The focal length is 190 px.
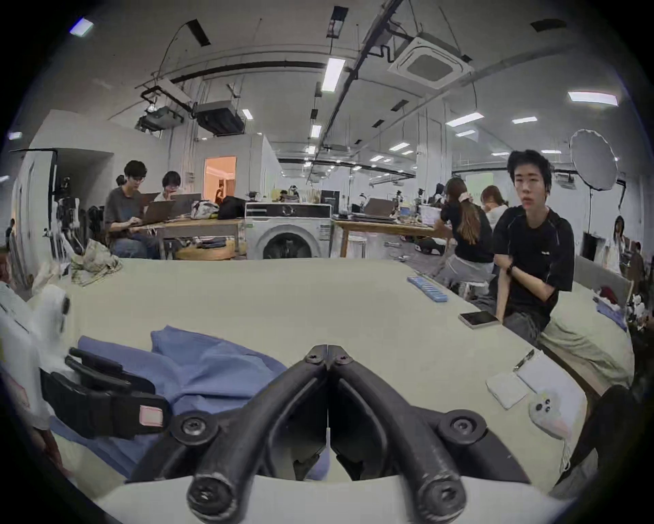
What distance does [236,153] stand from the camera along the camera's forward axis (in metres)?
4.878

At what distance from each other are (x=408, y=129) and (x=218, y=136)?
6.526 meters

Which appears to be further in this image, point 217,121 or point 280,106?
point 280,106

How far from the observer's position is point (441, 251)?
3562 mm

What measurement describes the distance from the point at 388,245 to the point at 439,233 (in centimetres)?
287.8

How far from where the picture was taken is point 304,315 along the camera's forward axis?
1.552 feet

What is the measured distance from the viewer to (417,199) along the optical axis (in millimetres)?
4563

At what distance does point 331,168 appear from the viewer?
7.354 meters

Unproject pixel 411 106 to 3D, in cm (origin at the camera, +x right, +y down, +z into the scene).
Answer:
(304.4, -561.0, 507.0)

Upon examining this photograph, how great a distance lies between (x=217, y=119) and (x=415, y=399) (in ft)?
19.454

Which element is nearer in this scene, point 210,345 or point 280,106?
point 210,345

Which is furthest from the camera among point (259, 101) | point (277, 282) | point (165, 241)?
point (259, 101)

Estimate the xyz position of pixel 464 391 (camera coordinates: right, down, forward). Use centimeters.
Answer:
(24.5, 23.0, 23.5)

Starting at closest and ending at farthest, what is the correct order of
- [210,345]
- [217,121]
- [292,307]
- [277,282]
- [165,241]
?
1. [210,345]
2. [292,307]
3. [277,282]
4. [165,241]
5. [217,121]

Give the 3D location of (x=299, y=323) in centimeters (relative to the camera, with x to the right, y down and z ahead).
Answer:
(-6.5, 14.4, 44.0)

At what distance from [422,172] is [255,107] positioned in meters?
6.380

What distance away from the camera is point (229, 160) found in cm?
499.1

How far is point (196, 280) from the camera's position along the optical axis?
0.614 metres

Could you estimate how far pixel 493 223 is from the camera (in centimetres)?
115.2

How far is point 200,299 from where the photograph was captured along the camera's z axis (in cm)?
48.7

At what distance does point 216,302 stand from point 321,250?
0.902 meters

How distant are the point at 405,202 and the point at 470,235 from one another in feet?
18.318
